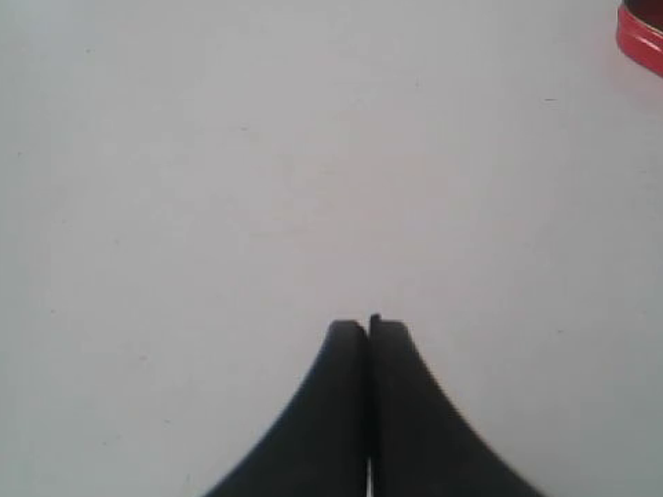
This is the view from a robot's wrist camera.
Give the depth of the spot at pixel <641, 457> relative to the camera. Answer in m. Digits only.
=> 0.233
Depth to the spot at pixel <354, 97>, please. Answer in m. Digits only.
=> 0.363
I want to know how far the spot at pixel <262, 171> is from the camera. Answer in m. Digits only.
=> 0.332
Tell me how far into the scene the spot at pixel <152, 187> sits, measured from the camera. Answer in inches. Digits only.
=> 13.0
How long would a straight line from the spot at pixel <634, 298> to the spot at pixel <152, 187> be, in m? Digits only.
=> 0.221
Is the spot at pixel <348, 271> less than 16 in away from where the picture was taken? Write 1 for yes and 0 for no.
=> 1
